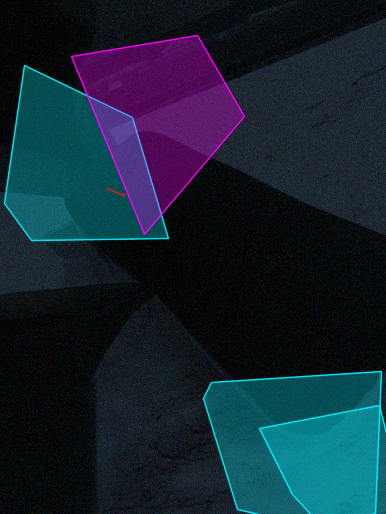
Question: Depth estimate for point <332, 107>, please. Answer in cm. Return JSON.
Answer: {"estimate_cm": 22.4}

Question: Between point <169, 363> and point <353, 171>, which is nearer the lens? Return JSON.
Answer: {"estimate": "point <169, 363>"}

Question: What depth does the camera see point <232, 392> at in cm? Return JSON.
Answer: {"estimate_cm": 13.6}

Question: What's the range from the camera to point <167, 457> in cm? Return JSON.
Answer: {"estimate_cm": 12.9}

